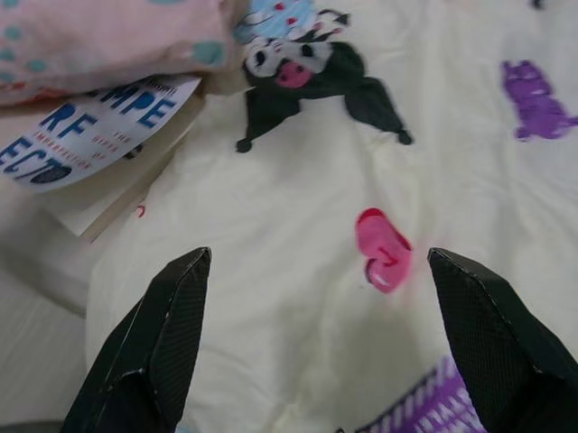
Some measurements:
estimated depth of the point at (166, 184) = 33 cm
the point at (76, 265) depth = 36 cm
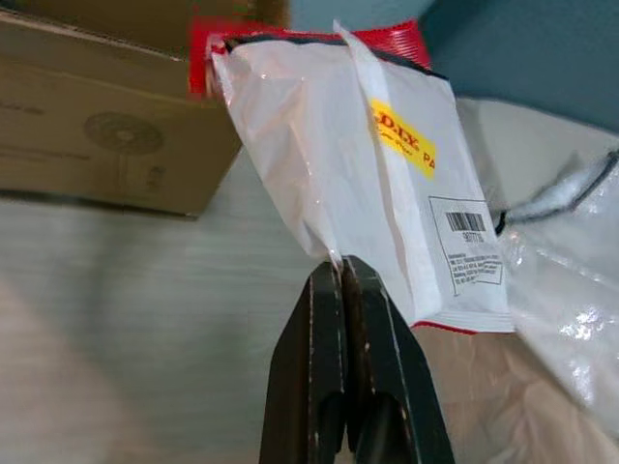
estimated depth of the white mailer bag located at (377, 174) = 13 cm
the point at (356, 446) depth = 7 cm
